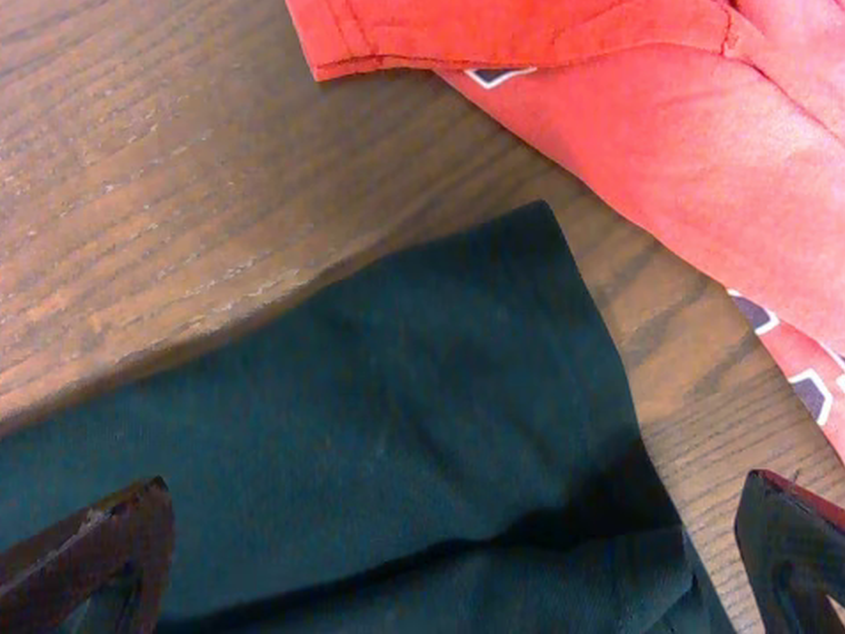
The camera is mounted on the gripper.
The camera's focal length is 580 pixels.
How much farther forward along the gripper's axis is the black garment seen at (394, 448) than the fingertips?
7.5 centimeters
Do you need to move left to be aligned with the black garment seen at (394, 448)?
yes
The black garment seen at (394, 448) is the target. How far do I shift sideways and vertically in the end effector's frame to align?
left 1.8 centimeters, then down 4.3 centimeters
